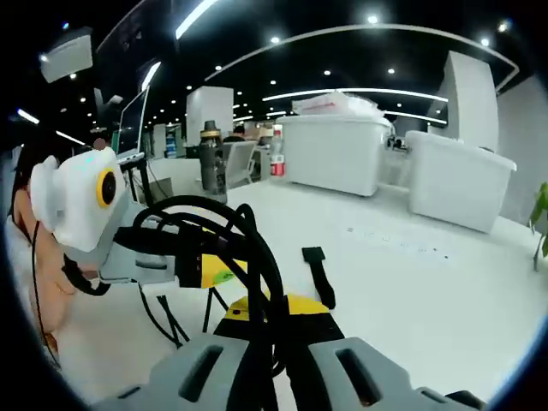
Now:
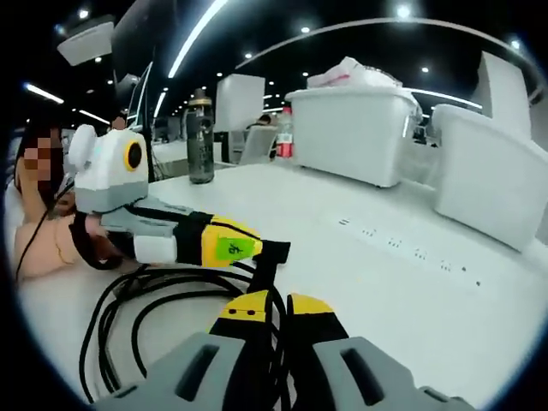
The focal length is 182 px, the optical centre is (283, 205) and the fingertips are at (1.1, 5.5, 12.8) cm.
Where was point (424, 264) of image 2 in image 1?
[406, 253]
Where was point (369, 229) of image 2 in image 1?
[358, 231]
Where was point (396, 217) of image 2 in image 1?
[378, 219]
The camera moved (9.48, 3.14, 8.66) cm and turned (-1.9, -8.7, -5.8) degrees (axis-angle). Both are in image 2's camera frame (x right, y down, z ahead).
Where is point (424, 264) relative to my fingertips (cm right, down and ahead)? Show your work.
Match in image 1: (406, 253)
Lens distortion: too large to triangulate
Depth ≈ 15.9 cm
Right of the camera ≈ 16.6 cm
Down from the camera ≈ 6.9 cm
From the fingertips = (right, down, depth) − fingertips = (16.6, 6.9, 15.9) − (1.1, 5.5, 12.8) = (15.5, 1.4, 3.1) cm
Between the fingers? no
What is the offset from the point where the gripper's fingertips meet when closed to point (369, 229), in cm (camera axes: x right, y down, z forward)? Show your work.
Match in image 1: (358, 231)
Lens distortion: too large to triangulate
Depth ≈ 23.8 cm
Right of the camera ≈ 12.3 cm
Down from the camera ≈ 3.4 cm
From the fingertips = (right, down, depth) − fingertips = (12.3, 3.4, 23.8) − (1.1, 5.5, 12.8) = (11.2, -2.1, 11.0) cm
Between the fingers? no
